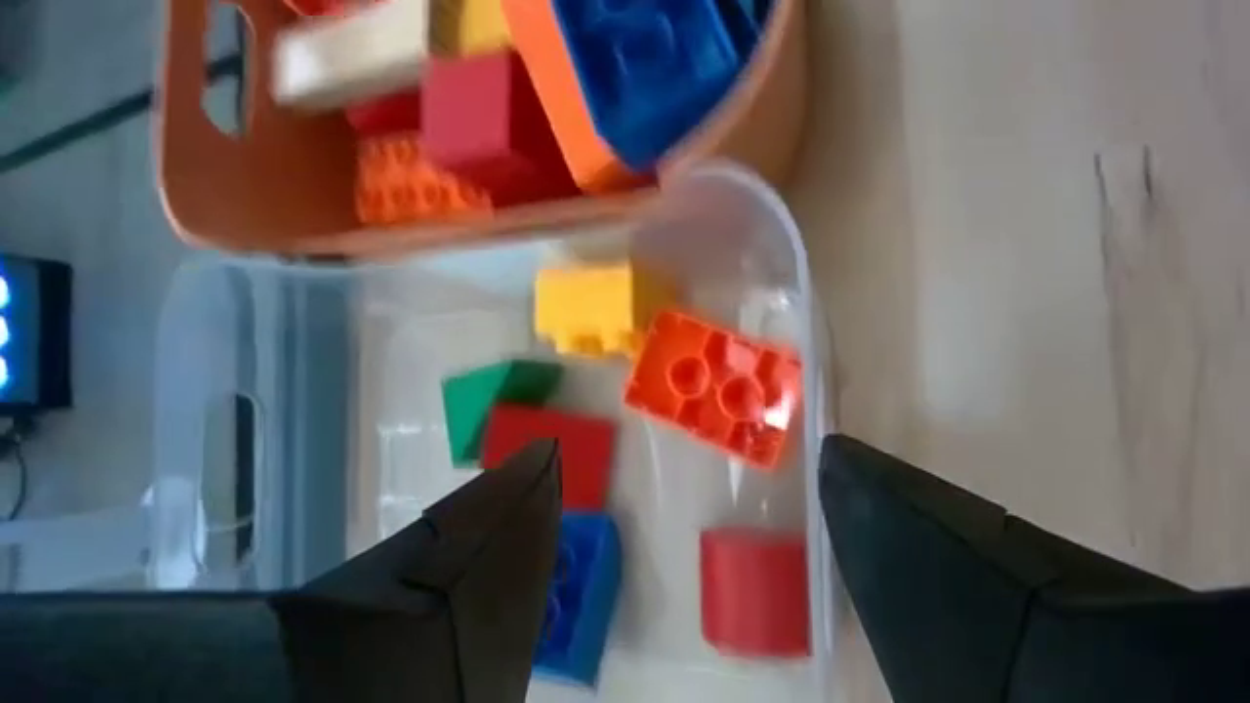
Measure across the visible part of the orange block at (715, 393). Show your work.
Real size ≈ 3.0 cm
Endpoints: (700, 439), (735, 334)
Size in pixels = sqrt((735 - 700)^2 + (439 - 334)^2) = 111 px
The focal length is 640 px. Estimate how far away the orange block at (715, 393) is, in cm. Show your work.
Distance from the camera = focal length * real size / size in pixels = 640 * 3.0 / 111 = 17.3 cm
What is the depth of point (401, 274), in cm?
23.5
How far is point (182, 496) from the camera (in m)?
0.207
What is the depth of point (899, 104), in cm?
18.3
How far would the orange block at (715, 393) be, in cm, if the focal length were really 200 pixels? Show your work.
Distance from the camera = focal length * real size / size in pixels = 200 * 3.0 / 111 = 5.4 cm
